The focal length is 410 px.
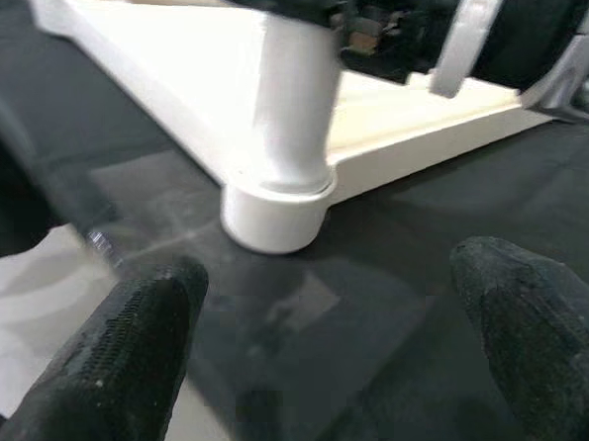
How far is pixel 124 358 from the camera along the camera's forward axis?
2.58 inches

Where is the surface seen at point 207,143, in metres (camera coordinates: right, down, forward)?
(-0.051, -0.046, 0.240)

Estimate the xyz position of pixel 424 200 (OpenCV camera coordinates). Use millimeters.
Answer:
(91, -14, 278)

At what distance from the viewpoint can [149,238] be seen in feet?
0.659

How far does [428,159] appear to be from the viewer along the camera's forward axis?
30.1cm

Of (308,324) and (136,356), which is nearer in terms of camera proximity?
(136,356)

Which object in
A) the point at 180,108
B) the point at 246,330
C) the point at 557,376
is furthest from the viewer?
the point at 180,108

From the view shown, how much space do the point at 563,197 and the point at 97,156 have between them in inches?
13.96

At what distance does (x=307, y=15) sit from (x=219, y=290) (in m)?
0.119

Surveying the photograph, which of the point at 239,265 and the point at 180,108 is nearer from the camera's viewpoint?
the point at 239,265

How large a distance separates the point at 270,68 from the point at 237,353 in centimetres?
11.5

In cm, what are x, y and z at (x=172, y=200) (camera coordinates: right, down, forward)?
(-6.7, -1.1, 22.5)

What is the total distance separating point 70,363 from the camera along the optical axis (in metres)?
0.063

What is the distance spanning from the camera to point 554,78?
11.4cm

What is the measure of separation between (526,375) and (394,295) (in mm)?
132

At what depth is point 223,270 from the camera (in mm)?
194

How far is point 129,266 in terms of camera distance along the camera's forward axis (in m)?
0.187

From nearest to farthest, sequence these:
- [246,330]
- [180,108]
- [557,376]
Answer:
[557,376], [246,330], [180,108]

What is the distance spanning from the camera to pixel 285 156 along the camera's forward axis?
0.601ft

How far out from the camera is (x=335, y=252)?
0.714ft

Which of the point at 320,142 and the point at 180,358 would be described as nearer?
the point at 180,358

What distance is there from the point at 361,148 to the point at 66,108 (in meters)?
0.204
